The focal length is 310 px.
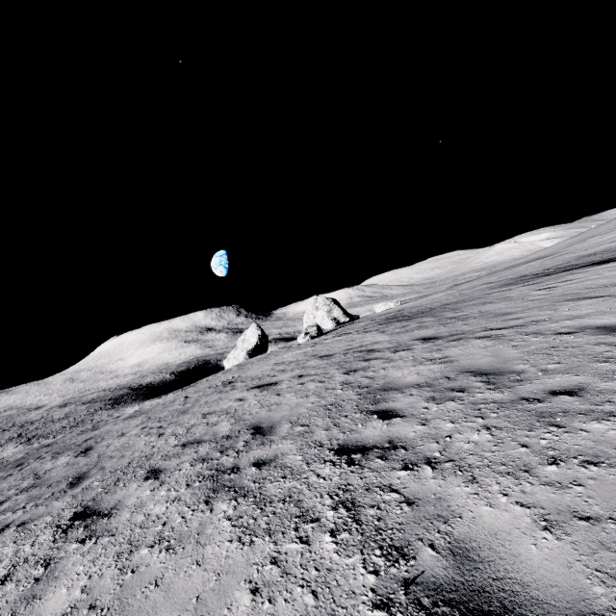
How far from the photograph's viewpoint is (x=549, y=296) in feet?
33.1

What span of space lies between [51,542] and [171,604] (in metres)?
2.87

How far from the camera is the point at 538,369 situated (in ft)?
15.7

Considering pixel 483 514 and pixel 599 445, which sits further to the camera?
pixel 599 445

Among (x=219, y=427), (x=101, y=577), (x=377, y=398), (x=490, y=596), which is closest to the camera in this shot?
(x=490, y=596)

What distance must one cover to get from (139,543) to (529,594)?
373cm

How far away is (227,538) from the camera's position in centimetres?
308

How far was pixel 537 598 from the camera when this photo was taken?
182 cm

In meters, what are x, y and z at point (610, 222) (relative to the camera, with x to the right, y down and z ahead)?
(36.92, -10.39, 37.56)

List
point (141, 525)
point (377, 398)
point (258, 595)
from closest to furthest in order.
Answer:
point (258, 595) → point (141, 525) → point (377, 398)

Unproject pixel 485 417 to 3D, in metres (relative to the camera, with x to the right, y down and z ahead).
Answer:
(2.23, 1.37, 3.86)

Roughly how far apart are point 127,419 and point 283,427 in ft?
37.6

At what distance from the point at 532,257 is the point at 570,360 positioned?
38808 mm

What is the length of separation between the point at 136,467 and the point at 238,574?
450 cm

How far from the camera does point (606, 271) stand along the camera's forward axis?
11234 mm

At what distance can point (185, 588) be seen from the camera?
2631 millimetres

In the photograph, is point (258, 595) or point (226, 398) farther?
point (226, 398)

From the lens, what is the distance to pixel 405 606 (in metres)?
1.99

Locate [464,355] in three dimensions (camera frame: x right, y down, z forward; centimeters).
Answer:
(330, 100, 650)

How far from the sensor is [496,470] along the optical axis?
2926mm

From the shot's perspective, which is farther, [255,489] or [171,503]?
[171,503]

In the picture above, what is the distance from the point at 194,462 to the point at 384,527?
149 inches

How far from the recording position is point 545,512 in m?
2.35
